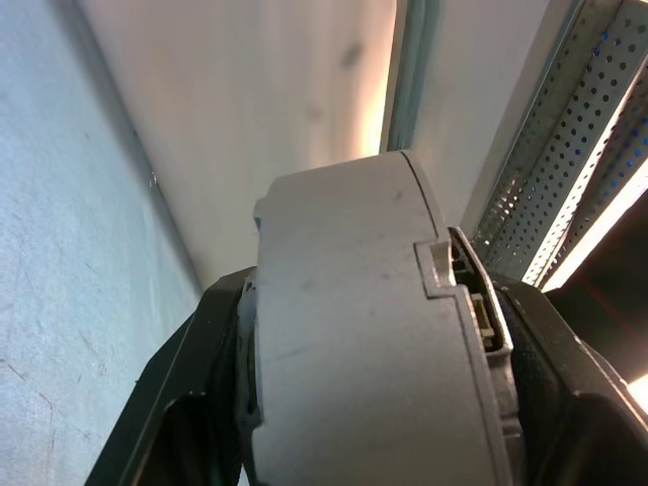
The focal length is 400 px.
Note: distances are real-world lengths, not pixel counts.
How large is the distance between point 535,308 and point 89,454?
0.226m

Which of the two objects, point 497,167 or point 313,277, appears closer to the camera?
point 313,277

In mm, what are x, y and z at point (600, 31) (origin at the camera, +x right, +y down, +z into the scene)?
(390, -304, 552)

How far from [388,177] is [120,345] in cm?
27.9

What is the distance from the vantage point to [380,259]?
67 millimetres

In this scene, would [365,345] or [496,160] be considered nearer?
[365,345]

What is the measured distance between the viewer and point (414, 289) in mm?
64

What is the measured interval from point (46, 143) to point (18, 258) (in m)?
0.106

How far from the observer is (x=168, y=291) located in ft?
1.655

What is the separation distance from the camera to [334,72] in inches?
25.75

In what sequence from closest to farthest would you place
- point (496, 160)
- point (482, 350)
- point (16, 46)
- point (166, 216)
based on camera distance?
point (482, 350) < point (16, 46) < point (166, 216) < point (496, 160)

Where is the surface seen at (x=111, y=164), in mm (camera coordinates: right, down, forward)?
(-217, -85, 406)

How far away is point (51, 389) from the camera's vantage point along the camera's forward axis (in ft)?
0.612

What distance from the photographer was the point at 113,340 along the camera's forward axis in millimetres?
280

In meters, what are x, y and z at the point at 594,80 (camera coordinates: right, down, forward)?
(0.406, -0.250, 0.586)

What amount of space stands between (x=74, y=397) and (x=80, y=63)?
335 millimetres

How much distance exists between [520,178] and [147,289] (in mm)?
699

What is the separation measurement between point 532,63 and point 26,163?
70.5cm

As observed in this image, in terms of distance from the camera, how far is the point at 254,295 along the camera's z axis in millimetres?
77

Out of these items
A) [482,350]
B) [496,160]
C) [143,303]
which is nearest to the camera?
[482,350]

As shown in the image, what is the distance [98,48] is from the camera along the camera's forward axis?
482 millimetres

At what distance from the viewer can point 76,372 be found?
214 mm

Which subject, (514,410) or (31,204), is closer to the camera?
(514,410)
